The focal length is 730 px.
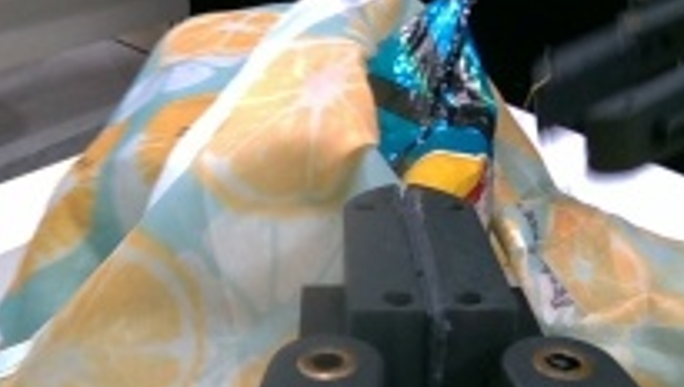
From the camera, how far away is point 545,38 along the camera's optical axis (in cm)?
127.0

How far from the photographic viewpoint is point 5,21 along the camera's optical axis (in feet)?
5.23

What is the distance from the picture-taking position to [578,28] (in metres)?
1.23

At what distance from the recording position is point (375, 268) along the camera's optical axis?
8.8cm

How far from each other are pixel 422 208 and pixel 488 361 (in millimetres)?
31

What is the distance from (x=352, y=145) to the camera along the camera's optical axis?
0.13 m

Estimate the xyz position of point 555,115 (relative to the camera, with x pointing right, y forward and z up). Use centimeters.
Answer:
(6.9, 23.6, 2.5)

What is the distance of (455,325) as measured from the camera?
3.06 inches

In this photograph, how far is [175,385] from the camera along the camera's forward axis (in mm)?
120

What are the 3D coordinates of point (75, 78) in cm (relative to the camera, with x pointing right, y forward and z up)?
(-78.2, 211.5, 33.7)

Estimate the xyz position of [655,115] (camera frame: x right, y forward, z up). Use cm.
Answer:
(9.1, 21.0, 2.3)

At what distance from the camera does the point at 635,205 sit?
56.1 cm

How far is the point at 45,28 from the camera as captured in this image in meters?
1.68
